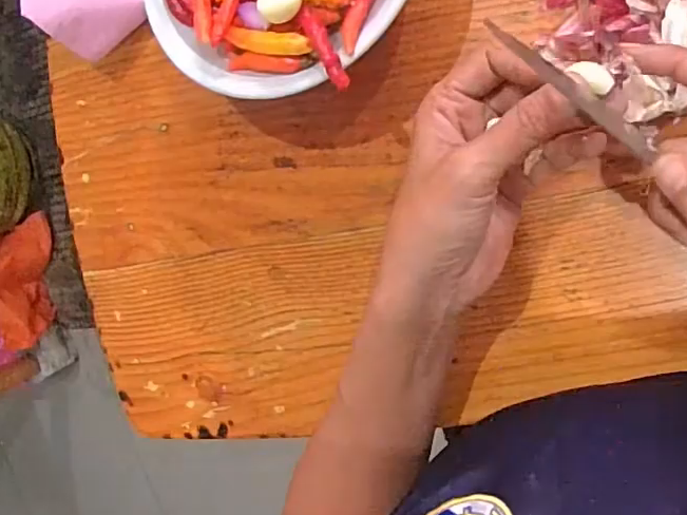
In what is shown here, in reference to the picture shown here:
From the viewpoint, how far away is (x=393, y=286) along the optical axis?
0.278 metres

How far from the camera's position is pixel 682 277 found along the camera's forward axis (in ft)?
1.018

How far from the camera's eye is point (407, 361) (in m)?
0.298

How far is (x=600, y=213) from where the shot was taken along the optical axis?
31.8cm

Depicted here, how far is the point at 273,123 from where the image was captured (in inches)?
14.49

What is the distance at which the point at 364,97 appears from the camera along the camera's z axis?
34.5 centimetres

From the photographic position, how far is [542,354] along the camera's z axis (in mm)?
342

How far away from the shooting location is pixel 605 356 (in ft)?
1.090

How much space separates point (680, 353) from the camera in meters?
0.318
